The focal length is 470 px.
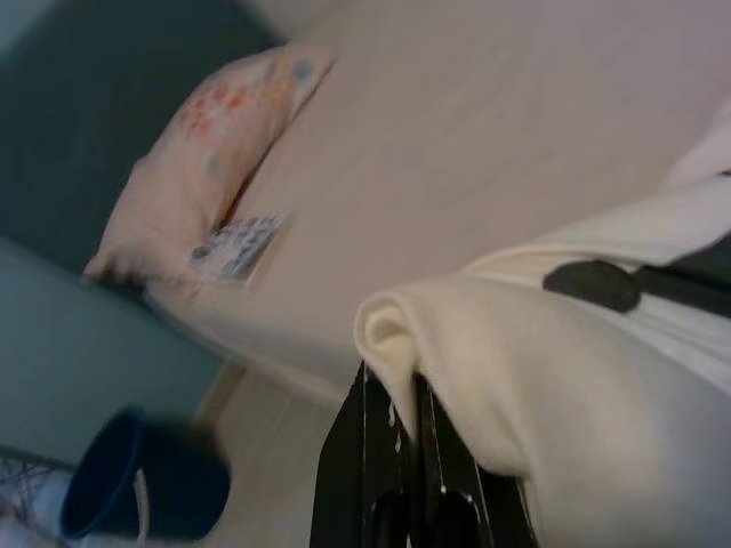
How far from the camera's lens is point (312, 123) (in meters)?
0.86

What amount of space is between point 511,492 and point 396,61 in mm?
863

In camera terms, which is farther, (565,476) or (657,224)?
(657,224)

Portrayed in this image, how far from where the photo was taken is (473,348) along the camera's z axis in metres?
0.07

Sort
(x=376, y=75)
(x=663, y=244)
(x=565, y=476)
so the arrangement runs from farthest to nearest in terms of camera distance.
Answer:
(x=376, y=75) > (x=663, y=244) > (x=565, y=476)

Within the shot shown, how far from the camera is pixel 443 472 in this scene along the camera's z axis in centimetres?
6.3

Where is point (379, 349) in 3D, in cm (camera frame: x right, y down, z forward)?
(0.2, 1.3, 7.8)

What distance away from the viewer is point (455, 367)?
2.81 inches

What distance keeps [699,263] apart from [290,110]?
35.74 inches

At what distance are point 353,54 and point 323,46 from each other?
150 mm

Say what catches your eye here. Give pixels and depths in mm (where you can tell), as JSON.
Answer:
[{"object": "pillow", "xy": [217, 160]}, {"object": "blue bucket", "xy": [144, 484], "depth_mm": 1111}, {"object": "small card", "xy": [239, 249]}]

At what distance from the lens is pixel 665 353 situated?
74 millimetres

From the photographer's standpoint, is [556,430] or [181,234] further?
[181,234]

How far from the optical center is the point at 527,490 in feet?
0.21

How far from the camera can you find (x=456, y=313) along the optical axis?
0.08 metres

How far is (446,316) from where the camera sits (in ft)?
0.25

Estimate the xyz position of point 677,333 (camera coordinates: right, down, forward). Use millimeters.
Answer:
(52, 10, 77)
